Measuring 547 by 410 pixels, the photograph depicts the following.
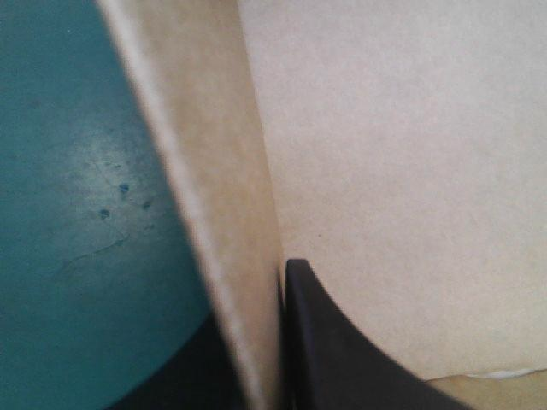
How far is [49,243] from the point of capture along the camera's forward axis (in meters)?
0.161

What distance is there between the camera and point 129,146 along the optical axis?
14.9 centimetres

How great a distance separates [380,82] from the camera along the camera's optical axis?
152 millimetres

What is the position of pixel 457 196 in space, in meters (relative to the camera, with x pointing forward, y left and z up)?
(0.165, -0.073, -0.005)

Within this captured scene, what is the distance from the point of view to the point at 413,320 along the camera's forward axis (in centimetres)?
17.6

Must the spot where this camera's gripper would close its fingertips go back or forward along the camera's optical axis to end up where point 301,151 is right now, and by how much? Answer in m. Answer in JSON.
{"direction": "forward", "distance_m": 0.037}

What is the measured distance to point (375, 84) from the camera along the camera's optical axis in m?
0.152

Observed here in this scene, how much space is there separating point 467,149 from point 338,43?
0.206ft

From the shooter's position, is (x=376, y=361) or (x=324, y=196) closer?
(x=376, y=361)

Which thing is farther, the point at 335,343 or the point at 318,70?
the point at 318,70

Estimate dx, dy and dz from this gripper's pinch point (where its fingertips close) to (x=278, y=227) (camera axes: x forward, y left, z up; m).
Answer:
(0.041, -0.002, 0.015)

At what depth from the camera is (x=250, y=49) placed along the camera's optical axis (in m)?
0.147

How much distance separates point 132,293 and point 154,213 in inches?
1.39

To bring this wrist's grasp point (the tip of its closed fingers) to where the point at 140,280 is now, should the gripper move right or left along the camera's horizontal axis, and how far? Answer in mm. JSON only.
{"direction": "left", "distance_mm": 52}

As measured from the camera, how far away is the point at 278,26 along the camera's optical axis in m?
0.146

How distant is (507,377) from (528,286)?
0.139 ft

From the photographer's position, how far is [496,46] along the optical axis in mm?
150

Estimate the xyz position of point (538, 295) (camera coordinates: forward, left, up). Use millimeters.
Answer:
(175, -110, -46)

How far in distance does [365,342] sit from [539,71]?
0.128 meters

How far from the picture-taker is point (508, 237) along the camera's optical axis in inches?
6.67

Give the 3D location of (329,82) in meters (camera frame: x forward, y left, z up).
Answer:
(0.152, -0.021, 0.036)

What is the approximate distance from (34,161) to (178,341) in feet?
0.291

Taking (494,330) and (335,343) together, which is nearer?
(335,343)

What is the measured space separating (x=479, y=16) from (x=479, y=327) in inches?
4.82

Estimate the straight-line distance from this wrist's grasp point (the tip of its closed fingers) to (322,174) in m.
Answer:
0.056
